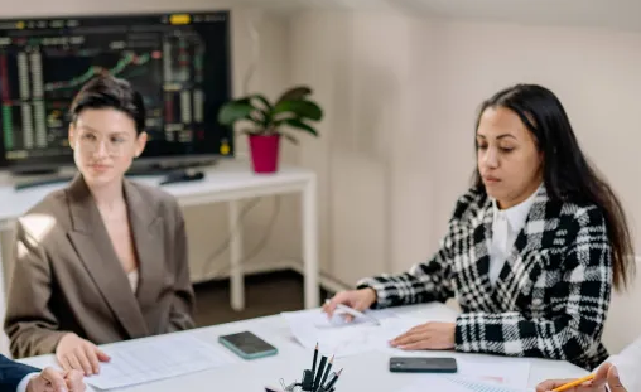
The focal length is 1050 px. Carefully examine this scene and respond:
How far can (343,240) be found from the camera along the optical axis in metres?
4.77

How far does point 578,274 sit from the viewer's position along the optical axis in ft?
7.24

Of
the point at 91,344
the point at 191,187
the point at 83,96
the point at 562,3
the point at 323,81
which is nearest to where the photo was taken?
the point at 91,344

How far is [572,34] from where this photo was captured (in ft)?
10.8

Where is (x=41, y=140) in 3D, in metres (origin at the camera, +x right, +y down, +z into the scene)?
(-1.09, -0.22, 4.09)

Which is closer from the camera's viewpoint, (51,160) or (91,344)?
(91,344)

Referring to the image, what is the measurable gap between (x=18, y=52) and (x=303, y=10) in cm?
135

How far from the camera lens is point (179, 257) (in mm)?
2696

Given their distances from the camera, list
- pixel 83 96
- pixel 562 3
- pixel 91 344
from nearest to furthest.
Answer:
pixel 91 344 < pixel 83 96 < pixel 562 3

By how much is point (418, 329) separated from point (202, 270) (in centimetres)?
282

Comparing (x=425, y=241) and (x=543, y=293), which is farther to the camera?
(x=425, y=241)

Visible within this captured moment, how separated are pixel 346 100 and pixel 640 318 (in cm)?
229

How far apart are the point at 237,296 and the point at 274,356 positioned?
2.58 m

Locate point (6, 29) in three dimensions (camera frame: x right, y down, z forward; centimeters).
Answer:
(-118, -62, 394)

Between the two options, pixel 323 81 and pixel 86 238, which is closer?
pixel 86 238

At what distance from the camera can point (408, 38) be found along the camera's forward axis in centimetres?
408

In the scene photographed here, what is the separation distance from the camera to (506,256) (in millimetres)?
2364

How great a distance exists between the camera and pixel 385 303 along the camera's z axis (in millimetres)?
2453

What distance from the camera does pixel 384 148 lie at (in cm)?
434

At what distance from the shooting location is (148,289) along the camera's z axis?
2.59 m

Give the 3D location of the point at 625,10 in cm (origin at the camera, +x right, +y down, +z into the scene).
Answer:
(84, -51, 295)

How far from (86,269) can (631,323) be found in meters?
1.30

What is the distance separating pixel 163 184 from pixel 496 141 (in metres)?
1.93
